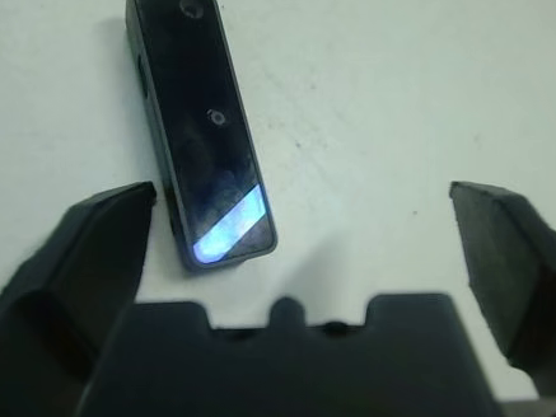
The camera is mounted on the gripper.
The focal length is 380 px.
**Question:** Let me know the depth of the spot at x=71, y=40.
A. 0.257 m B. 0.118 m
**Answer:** B

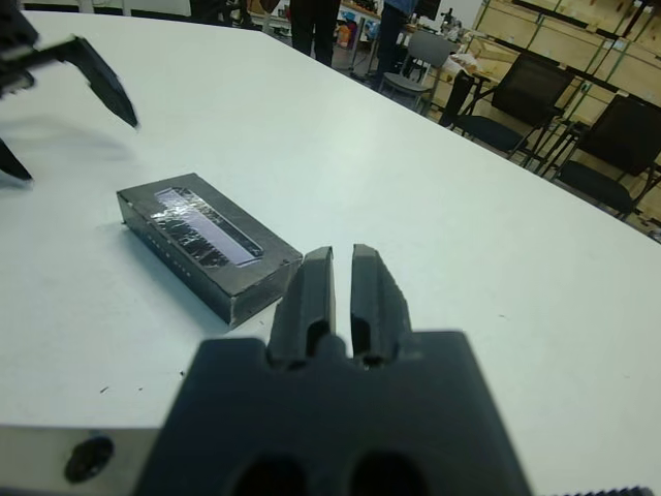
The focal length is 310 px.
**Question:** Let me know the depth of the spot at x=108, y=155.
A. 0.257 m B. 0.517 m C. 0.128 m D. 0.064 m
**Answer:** A

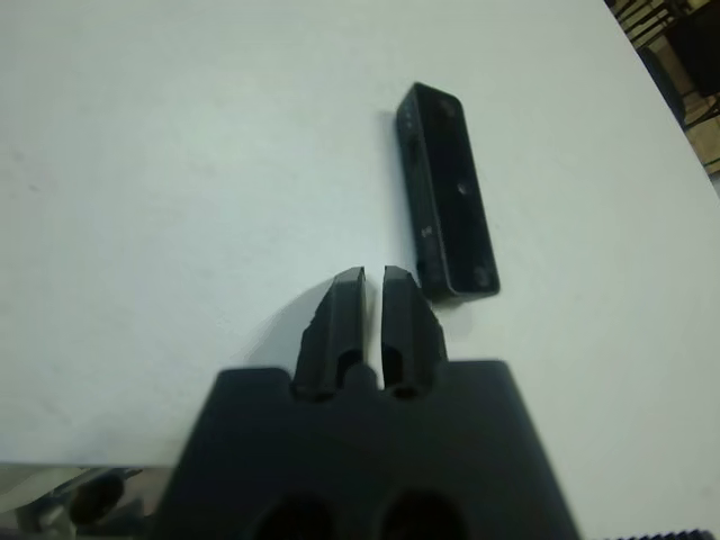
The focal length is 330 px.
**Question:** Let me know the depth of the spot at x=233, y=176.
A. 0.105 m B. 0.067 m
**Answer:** A

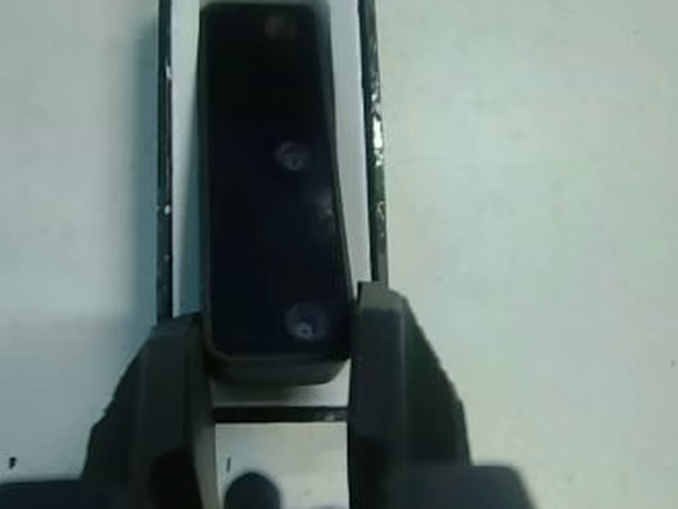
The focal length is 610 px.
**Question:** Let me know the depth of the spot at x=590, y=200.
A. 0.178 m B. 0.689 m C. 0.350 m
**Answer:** A

